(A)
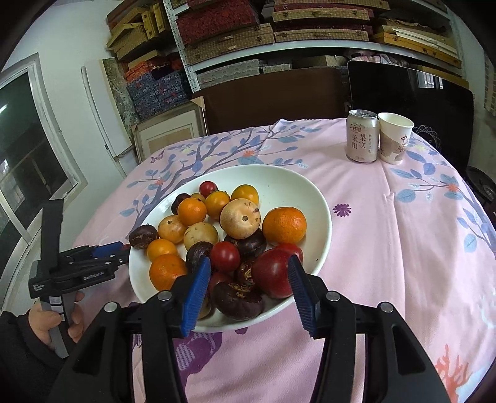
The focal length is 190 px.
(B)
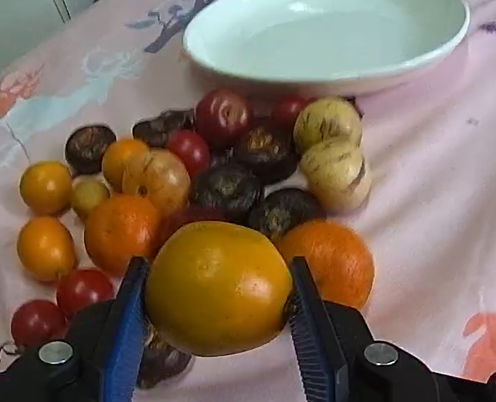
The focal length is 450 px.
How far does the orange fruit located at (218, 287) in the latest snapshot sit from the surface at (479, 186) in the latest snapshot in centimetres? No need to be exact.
Approximately 19 centimeters.
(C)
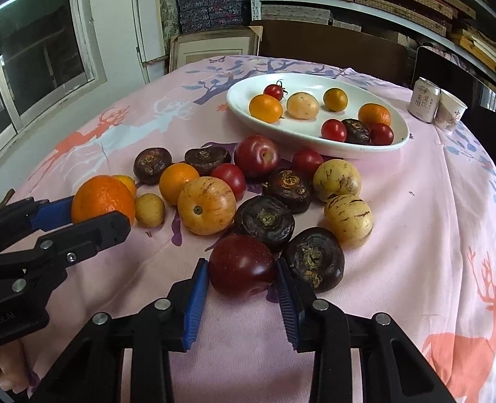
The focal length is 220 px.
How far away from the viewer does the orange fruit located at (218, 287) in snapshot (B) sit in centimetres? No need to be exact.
Approximately 10 centimeters.
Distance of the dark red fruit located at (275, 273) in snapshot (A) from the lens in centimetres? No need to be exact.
Approximately 13 centimeters.
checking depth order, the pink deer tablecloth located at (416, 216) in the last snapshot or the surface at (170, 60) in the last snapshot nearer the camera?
The pink deer tablecloth located at (416, 216) in the last snapshot.
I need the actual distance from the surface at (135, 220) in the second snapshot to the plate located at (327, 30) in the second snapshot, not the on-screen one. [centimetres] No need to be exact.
Approximately 28 centimeters.
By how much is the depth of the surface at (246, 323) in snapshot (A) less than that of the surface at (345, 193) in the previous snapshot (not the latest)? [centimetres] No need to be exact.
10 centimeters.
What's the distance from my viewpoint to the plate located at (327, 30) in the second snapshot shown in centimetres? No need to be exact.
Approximately 40 centimeters.
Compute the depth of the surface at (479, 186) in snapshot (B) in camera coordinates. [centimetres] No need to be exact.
Approximately 23 centimeters.
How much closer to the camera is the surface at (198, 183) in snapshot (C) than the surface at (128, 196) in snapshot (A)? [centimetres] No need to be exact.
27 centimeters.
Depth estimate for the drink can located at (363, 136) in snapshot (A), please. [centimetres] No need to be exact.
Approximately 27 centimeters.
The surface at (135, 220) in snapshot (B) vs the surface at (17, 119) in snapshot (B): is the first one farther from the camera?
No.
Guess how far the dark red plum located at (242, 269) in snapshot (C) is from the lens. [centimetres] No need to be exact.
Approximately 11 centimeters.
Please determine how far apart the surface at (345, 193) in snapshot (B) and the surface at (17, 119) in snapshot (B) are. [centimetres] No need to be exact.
Approximately 35 centimeters.
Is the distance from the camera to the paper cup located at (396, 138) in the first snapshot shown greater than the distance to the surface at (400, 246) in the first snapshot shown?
Yes.
